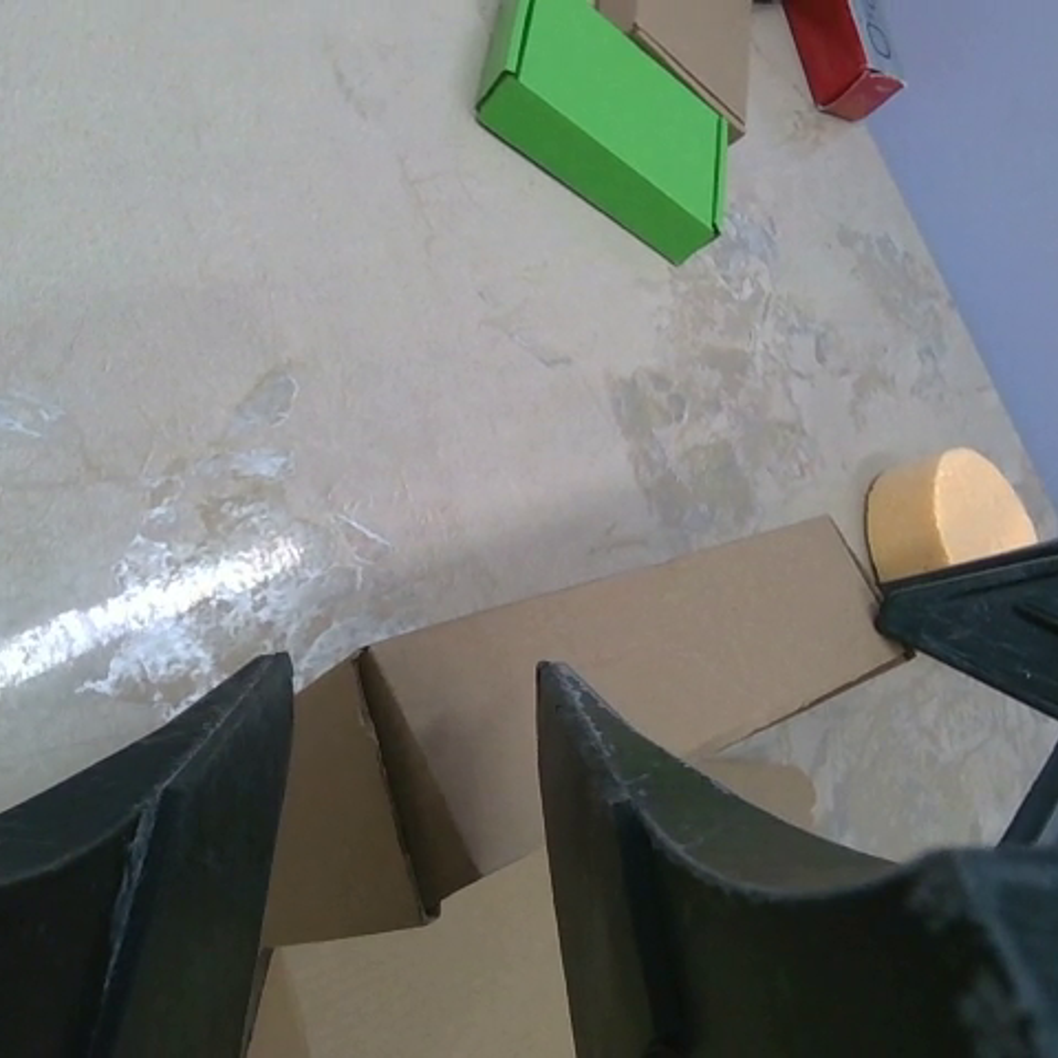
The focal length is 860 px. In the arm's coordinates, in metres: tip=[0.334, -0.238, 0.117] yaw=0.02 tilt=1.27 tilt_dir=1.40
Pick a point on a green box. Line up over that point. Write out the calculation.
Green box: at (574, 98)
Going straight down, the gripper lands at: (361, 696)
Gap right in the image ≈ 0.117 m
Gap up in the image ≈ 0.280 m
Image right, in the arm's axes = (cos(yaw), sin(yaw)) = (cos(0.02), sin(0.02)) = (1.000, 0.020)
Image up, in the arm's axes = (-sin(yaw), cos(yaw)) = (-0.020, 1.000)
Move = gap right × image right + gap up × image up = 0.117 × (1.000, 0.020) + 0.280 × (-0.020, 1.000) = (0.111, 0.282) m
Target = tip + move = (0.334, -0.238) + (0.111, 0.282) = (0.445, 0.044) m
Length of the move = √(0.111² + 0.282²) = 0.303 m
Lined up before the move (within 0.02 m)? 0.303 ≥ 0.02, so no
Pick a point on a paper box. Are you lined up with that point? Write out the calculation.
Paper box: at (706, 644)
Going straight down, the gripper lands at: (361, 696)
Gap right in the image ≈ 0.092 m
Gap up in the image ≈ 0.022 m
Image right, in the arm's axes = (cos(yaw), sin(yaw)) = (cos(0.02), sin(0.02)) = (1.000, 0.020)
Image up, in the arm's axes = (-sin(yaw), cos(yaw)) = (-0.020, 1.000)
Move = gap right × image right + gap up × image up = 0.092 × (1.000, 0.020) + 0.022 × (-0.020, 1.000) = (0.092, 0.024) m
Target = tip + move = (0.334, -0.238) + (0.092, 0.024) = (0.426, -0.214) m
Length of the move = √(0.092² + 0.024²) = 0.095 m
Lined up (within 0.02 m)? 0.095 ≥ 0.02, so no
